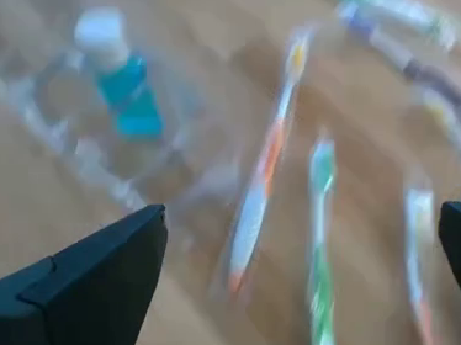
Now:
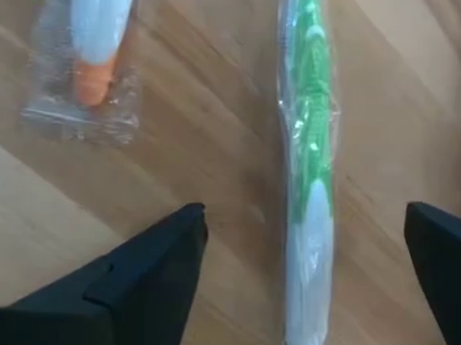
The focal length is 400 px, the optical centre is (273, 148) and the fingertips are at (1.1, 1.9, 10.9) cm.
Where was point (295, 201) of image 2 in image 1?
[315, 342]
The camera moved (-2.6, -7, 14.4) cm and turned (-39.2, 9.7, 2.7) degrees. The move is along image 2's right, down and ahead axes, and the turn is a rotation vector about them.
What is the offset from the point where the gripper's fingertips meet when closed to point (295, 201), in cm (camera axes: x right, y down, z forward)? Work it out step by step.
Match in image 1: (315, 342)
Lens distortion: small
With the camera's turn undone = (315, 342) rotated by (39.2, -9.7, -2.7) degrees = (246, 52)
Parallax in y = 52 - 201 = -149 px
Pixels from centre = 52 - 148 = -96 px
Depth = (focal length × move down - pixels from centre × move ahead) / parallax = (400 × (-7) - (-96) × 14.4) / (-149) = (-2800 - (-1382.4)) / (-149) = -1417.6 / (-149) = 9.5 cm
Right of the camera = (x - centre x) × depth / focal length = (295 - 273) × 9.5 / 400 = 0.5 cm
Down from the camera = (y - centre y) × depth / focal length = (201 - 148) × 9.5 / 400 = 1.3 cm
From the fingertips = (right, down, depth) - fingertips = (0.5, 1.3, 9.5) - (1.1, 1.9, 10.9) = (-0.6, -0.6, -1.4) cm
Between the fingers? maybe
